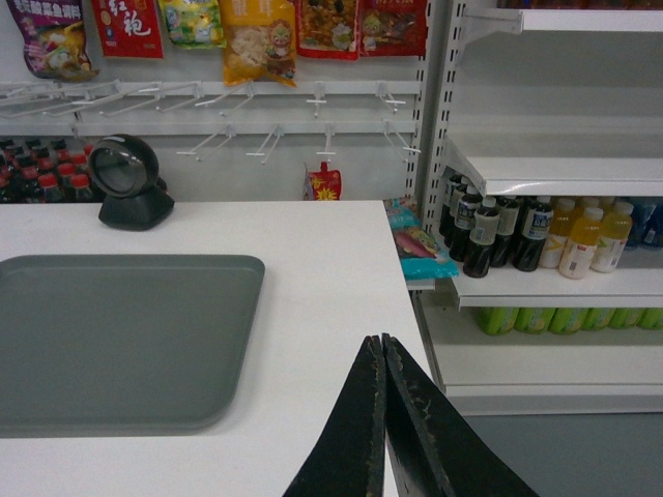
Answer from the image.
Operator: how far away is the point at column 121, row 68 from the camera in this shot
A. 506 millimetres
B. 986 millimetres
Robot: B.
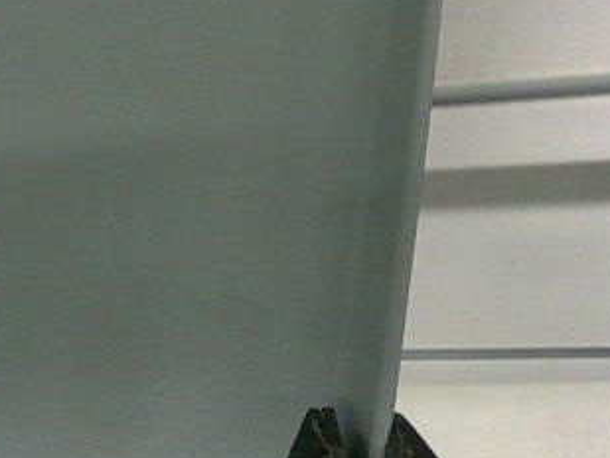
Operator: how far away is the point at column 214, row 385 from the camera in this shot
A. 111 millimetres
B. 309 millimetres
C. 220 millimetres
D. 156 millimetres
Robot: A.
